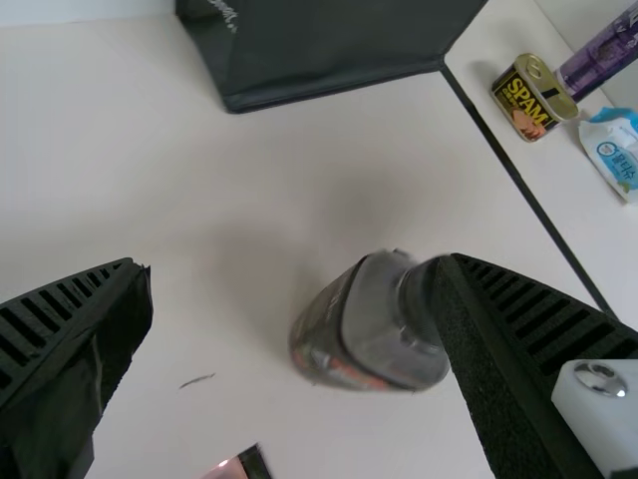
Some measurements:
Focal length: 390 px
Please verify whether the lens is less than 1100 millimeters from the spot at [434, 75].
yes
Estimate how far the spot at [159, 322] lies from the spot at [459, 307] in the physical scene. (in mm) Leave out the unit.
225
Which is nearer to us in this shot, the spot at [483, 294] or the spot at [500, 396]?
spot at [500, 396]
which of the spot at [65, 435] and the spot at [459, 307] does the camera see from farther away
spot at [459, 307]
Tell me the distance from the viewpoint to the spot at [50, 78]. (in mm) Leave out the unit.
296
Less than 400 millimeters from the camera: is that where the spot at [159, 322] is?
yes
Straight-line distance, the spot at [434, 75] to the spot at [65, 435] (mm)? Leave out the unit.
483
